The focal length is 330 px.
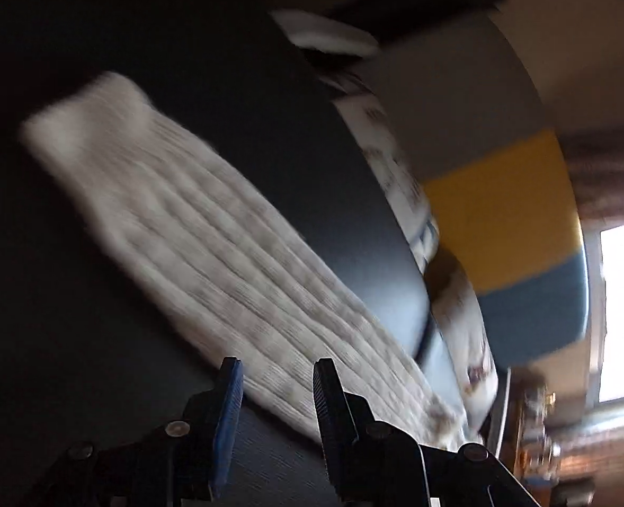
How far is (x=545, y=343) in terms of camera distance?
0.902 metres

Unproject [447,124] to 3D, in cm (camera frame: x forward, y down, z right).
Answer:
(75.1, -33.8, 35.7)

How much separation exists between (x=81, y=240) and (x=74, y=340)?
0.173 feet

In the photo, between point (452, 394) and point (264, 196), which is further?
point (452, 394)

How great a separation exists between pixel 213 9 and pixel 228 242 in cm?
27.5

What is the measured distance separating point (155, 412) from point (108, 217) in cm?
10.8

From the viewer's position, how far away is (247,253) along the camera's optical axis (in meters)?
0.209

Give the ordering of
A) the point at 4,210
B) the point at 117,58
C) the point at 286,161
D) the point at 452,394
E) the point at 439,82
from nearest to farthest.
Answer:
the point at 4,210, the point at 117,58, the point at 286,161, the point at 452,394, the point at 439,82

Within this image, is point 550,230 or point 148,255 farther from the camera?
point 550,230

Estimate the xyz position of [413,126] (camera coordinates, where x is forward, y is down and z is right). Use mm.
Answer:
(781, -334, 270)

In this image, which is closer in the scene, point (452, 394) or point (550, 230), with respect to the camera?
point (452, 394)

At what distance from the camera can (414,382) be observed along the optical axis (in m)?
0.321

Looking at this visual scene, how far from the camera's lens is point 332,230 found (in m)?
0.300

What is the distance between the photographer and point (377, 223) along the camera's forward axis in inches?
14.78

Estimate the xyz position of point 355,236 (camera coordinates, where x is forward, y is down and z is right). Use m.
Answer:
(0.328, -0.018, 0.044)

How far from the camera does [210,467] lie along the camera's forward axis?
0.062 meters

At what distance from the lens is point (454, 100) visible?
2.366 ft

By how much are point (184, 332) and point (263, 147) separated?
0.166m

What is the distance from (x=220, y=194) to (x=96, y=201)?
8.3 centimetres

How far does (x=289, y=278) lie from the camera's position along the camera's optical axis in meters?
0.233

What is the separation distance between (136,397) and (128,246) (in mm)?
81

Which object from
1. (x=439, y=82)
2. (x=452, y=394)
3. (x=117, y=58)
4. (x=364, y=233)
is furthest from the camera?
(x=439, y=82)

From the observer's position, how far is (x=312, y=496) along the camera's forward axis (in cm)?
20.3
